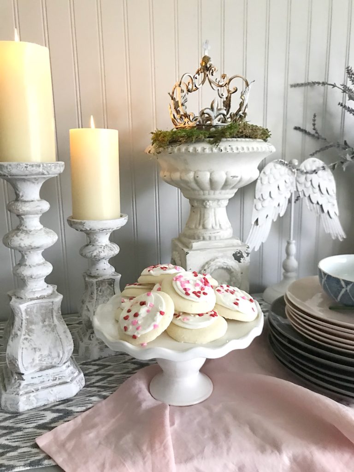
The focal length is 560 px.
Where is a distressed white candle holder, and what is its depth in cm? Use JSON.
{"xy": [96, 280], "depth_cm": 93.3}
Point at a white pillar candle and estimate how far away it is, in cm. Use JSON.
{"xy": [95, 173], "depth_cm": 88.1}
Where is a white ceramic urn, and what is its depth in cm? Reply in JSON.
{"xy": [211, 202], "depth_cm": 98.9}
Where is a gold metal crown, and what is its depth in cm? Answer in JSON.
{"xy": [215, 108], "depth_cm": 94.5}
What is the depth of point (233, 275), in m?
1.000
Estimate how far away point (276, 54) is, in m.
1.128
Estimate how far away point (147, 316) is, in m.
0.755
